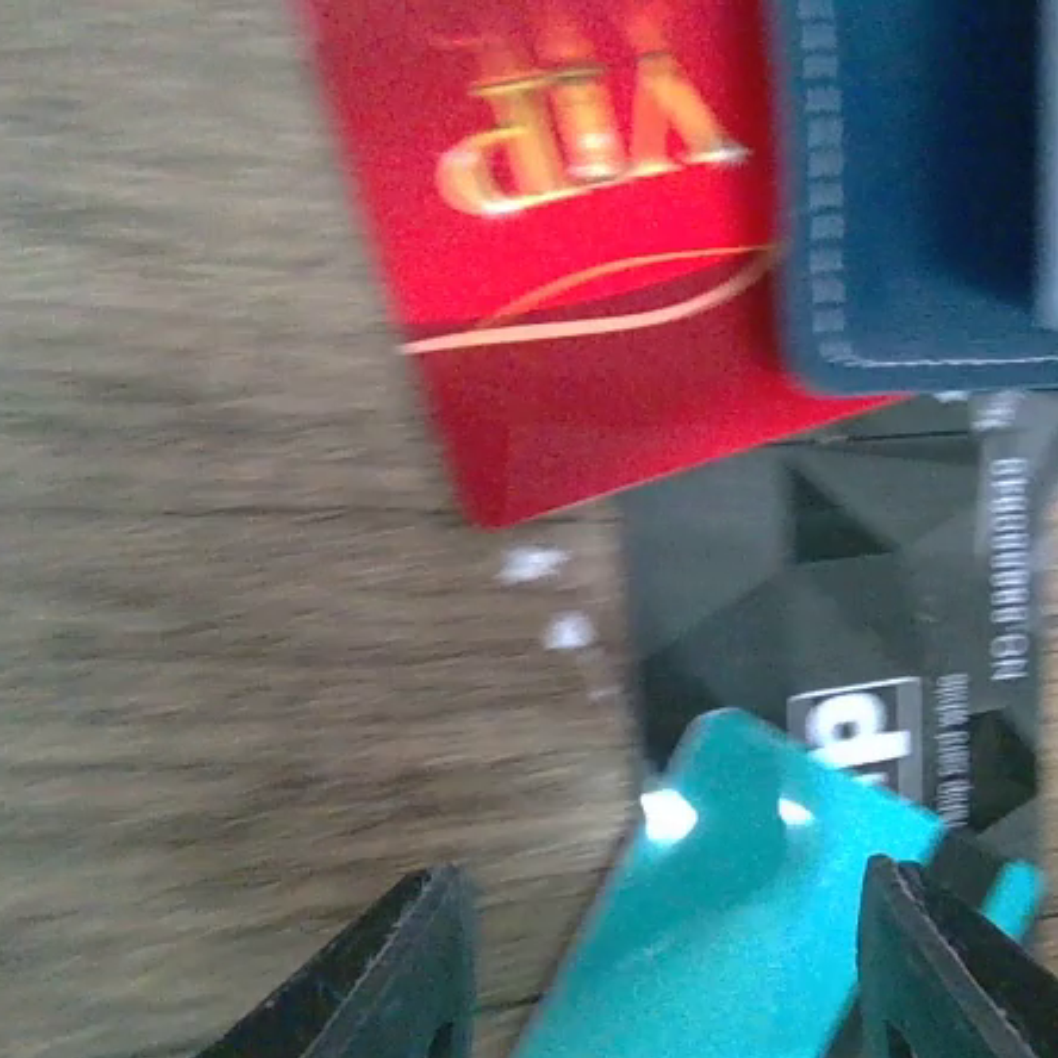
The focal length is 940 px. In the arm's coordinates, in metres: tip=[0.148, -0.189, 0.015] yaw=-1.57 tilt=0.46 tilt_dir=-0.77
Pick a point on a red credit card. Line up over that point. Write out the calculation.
Red credit card: at (565, 160)
Where the gripper would land: (641, 884)
Gap right in the picture ≈ -0.007 m
Gap up in the picture ≈ 0.076 m
Picture right, in the arm's axes = (cos(yaw), sin(yaw)) = (cos(-1.57), sin(-1.57)) = (0.001, -1.000)
Picture up, in the arm's axes = (-sin(yaw), cos(yaw)) = (1.000, 0.001)
Move = gap right · picture right + gap up · picture up = -0.007 · (0.001, -1.000) + 0.076 · (1.000, 0.001) = (0.076, 0.007) m
Target = tip + move = (0.148, -0.189) + (0.076, 0.007) = (0.224, -0.182) m
Distance to move = √(0.076² + 0.007²) = 0.076 m
Already lined up (within 0.02 m)? 0.076 ≥ 0.02, so no
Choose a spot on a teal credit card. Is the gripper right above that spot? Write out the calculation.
Teal credit card: at (692, 1011)
Where the gripper would land: (641, 884)
Gap right in the picture ≈ 0.006 m
Gap up in the picture ≈ -0.016 m
Picture right, in the arm's axes = (cos(yaw), sin(yaw)) = (cos(-1.57), sin(-1.57)) = (0.001, -1.000)
Picture up, in the arm's axes = (-sin(yaw), cos(yaw)) = (1.000, 0.001)
Move = gap right · picture right + gap up · picture up = 0.006 · (0.001, -1.000) + (-0.016) · (1.000, 0.001) = (-0.016, -0.006) m
Target = tip + move = (0.148, -0.189) + (-0.016, -0.006) = (0.132, -0.195) m
Distance to move = √((-0.016)² + (-0.006)²) = 0.017 m
Lined up (within 0.02 m)? 0.017 < 0.02, so yes
